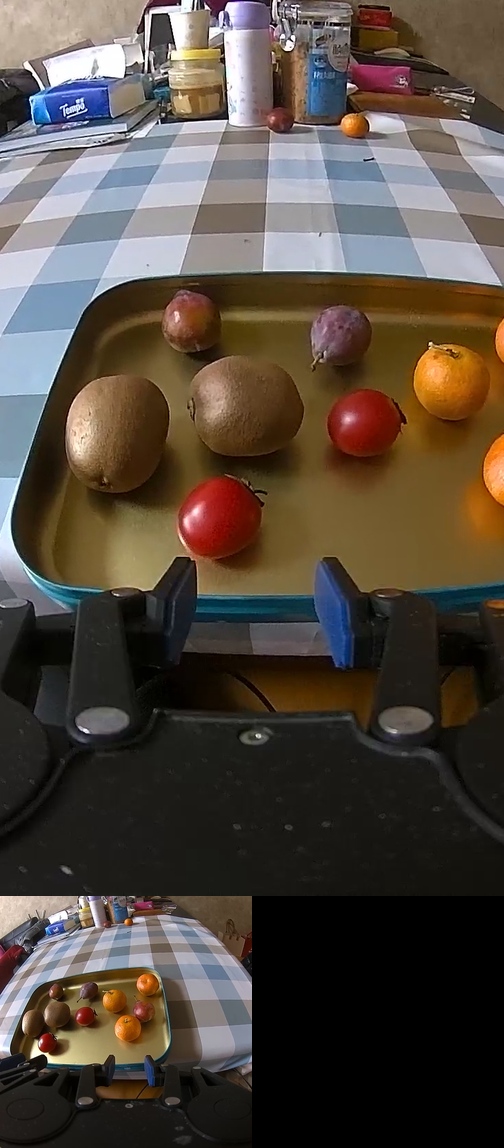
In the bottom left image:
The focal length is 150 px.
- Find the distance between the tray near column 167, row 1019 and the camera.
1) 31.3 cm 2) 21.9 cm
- 2
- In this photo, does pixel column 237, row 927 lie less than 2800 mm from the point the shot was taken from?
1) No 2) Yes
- 2
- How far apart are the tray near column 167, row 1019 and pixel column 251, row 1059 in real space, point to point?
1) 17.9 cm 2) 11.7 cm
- 1
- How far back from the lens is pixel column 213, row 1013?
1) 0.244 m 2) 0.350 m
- 1
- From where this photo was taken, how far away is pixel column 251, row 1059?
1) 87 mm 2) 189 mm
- 2
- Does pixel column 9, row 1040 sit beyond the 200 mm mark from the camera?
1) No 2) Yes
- 2
